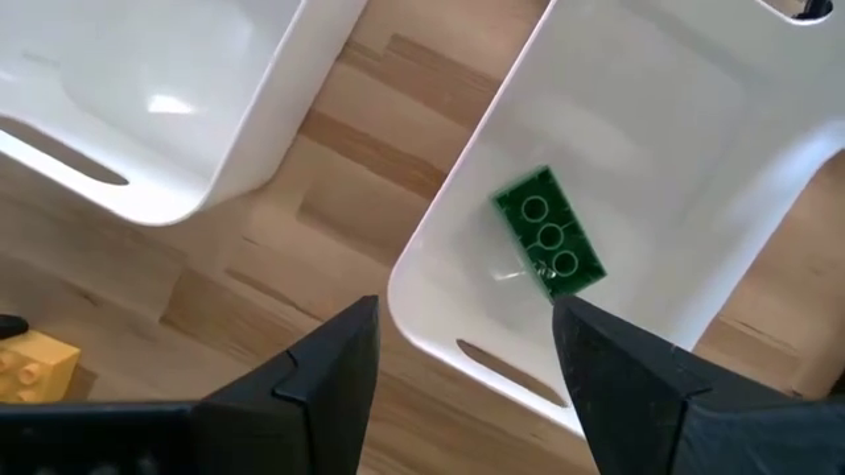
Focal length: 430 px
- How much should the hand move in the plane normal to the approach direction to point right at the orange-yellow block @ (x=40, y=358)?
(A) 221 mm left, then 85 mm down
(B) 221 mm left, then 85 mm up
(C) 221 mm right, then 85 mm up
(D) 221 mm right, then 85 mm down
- A
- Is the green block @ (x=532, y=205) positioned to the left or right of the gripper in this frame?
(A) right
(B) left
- A
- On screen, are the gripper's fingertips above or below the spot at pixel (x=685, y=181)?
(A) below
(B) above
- A
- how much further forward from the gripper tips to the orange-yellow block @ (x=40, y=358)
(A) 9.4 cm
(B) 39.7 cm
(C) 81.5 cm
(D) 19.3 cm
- A
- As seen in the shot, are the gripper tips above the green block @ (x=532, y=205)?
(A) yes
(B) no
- B
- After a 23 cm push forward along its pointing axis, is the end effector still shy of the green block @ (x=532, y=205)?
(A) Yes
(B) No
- B
